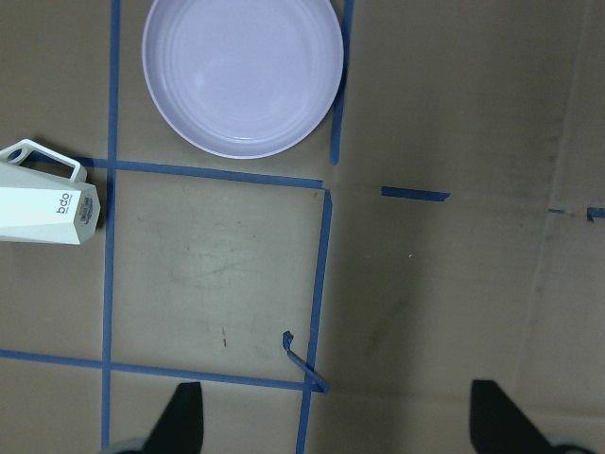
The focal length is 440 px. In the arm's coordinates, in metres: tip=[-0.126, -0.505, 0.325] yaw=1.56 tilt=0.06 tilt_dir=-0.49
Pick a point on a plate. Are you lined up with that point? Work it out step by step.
Plate: at (244, 73)
Spot straight below the gripper: (325, 232)
Gap right in the image ≈ -0.083 m
Gap up in the image ≈ 0.169 m
Image right, in the arm's axes = (cos(yaw), sin(yaw)) = (cos(1.56), sin(1.56)) = (0.011, 1.000)
Image up, in the arm's axes = (-sin(yaw), cos(yaw)) = (-1.000, 0.011)
Move = gap right × image right + gap up × image up = -0.083 × (0.011, 1.000) + 0.169 × (-1.000, 0.011) = (-0.170, -0.081) m
Target = tip + move = (-0.126, -0.505) + (-0.170, -0.081) = (-0.296, -0.586) m
Distance to move = √((-0.170)² + (-0.081)²) = 0.188 m
Lined up (within 0.02 m)? 0.188 ≥ 0.02, so no
